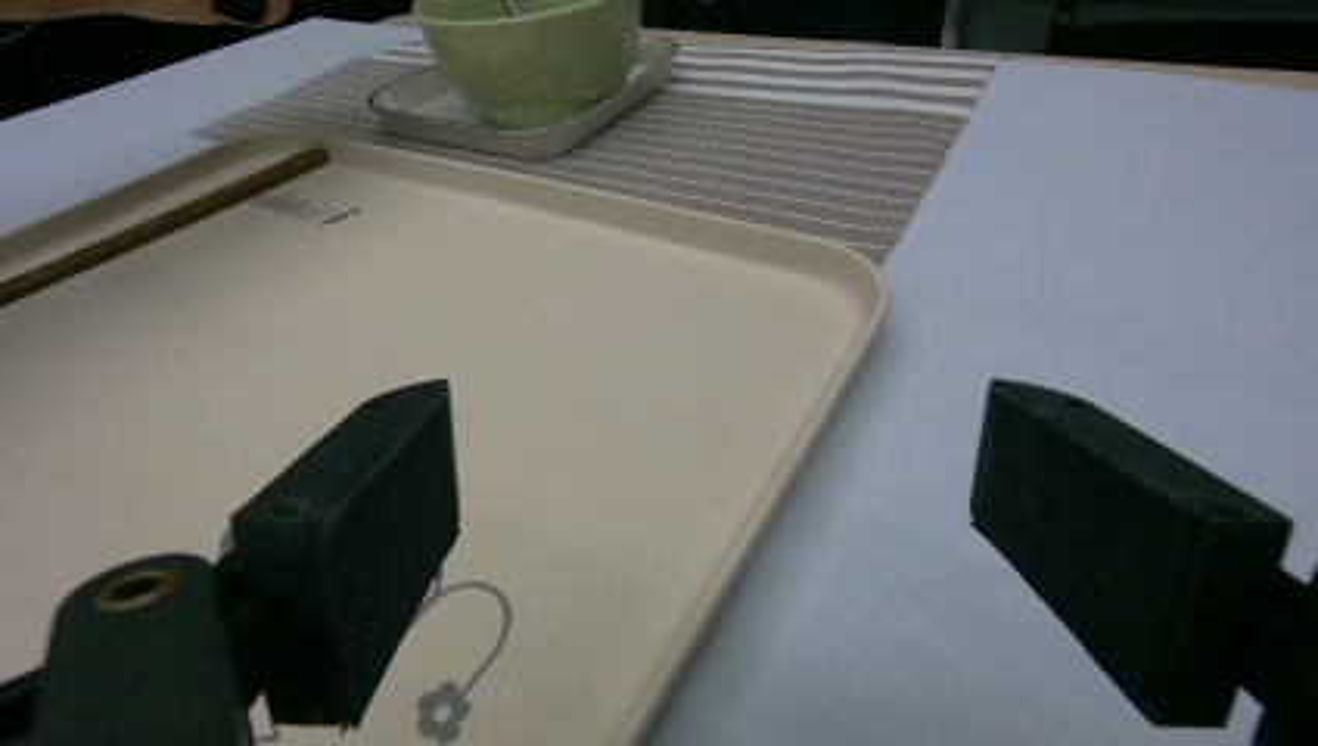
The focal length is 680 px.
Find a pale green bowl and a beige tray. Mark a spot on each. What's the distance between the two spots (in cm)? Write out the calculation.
Pale green bowl: pixel (533, 66), depth ≈ 32.5 cm
Beige tray: pixel (641, 334), depth ≈ 23.0 cm
Offset across the image ≈ 14.5 cm
Depth offset = 32.5 − 23.0 = 9.5 cm
Distance = √(offset across the image² + depth offset²) = √(14.5² + 9.5²) = 17.3 cm
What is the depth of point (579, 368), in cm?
21.9
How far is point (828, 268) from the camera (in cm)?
23.6
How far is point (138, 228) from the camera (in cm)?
32.1
